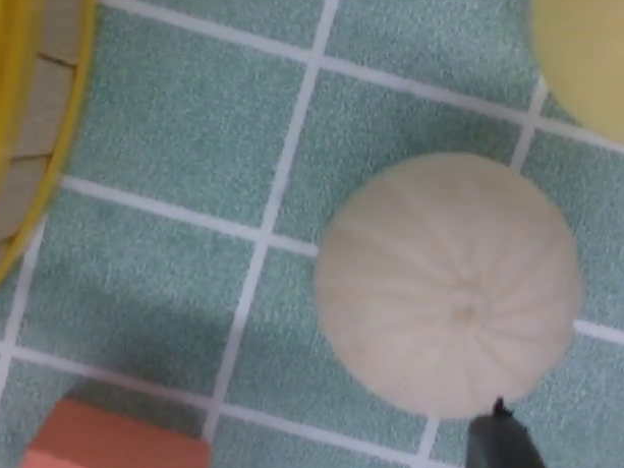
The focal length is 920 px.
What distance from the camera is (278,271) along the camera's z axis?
0.682ft

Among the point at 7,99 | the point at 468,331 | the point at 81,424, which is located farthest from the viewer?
the point at 81,424

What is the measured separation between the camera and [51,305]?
0.204 metres

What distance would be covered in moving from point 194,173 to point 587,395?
0.101m

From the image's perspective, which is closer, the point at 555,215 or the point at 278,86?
the point at 555,215

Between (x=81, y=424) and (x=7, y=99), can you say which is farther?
(x=81, y=424)

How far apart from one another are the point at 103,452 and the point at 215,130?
74 mm

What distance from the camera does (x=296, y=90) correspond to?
0.670ft

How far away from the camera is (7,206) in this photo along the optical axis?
171 mm

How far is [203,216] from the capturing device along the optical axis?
0.206 m

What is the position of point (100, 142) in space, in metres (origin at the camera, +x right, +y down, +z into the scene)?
(-0.047, -0.020, 0.203)

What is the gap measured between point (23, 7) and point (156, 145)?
70 mm

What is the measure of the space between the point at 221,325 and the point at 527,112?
82mm

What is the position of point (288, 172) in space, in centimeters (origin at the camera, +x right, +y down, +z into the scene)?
(-0.5, -1.4, 20.6)

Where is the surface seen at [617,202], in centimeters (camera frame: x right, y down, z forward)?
(6.6, -0.7, 20.9)

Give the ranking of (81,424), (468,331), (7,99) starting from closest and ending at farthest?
(7,99) → (468,331) → (81,424)

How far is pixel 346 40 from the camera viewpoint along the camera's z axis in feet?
0.667

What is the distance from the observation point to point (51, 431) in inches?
7.32

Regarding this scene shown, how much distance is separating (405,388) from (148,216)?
0.227ft

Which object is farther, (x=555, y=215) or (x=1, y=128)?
(x=555, y=215)

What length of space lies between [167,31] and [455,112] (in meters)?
0.065

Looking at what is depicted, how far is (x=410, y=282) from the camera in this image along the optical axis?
0.170 metres

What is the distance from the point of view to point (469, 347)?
173 millimetres
